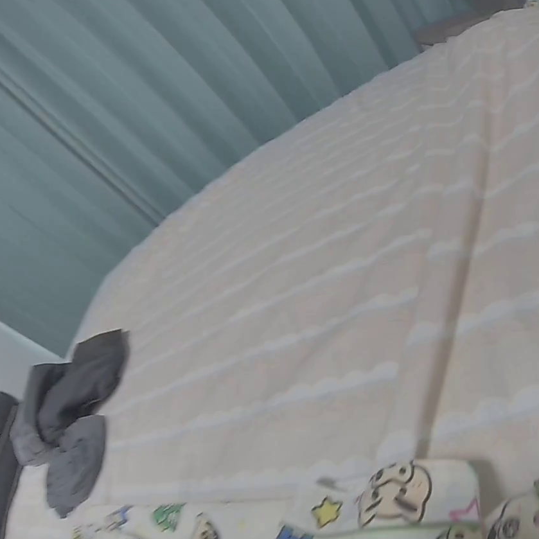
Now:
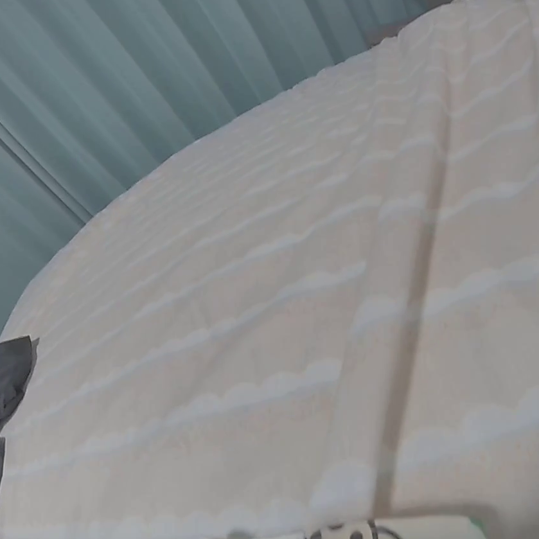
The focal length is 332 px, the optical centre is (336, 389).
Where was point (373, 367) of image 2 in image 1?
[419, 370]
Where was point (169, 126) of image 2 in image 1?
[231, 129]
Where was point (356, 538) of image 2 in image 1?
[402, 471]
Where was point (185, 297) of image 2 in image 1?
[274, 306]
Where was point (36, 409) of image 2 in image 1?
[138, 393]
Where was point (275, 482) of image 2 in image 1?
[351, 445]
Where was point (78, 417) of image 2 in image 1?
[186, 399]
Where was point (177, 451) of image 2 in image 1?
[278, 425]
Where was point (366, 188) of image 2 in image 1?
[418, 222]
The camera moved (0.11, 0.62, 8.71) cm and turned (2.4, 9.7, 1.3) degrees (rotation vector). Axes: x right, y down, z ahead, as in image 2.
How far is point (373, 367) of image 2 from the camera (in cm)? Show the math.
Match in image 1: (419, 370)
Lens distortion: small
With the camera's turn undone = (419, 370) rotated by (-2.4, -9.7, -1.3) degrees = (361, 383)
Disparity in y = 383 - 367 = 16 px
Pixels from centre = 383 - 389 = -6 px
Depth = (focal length × move down - pixels from centre × move ahead) / disparity = (332 × 0.62 - (-6) × 8.71) / 16 = (205.84 - (-52.26)) / 16 = 258.1 / 16 = 16.1 cm
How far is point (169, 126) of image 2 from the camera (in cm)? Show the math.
Match in image 1: (231, 129)
Lens distortion: too large to triangulate
Estimated depth ≈ 100.4 cm
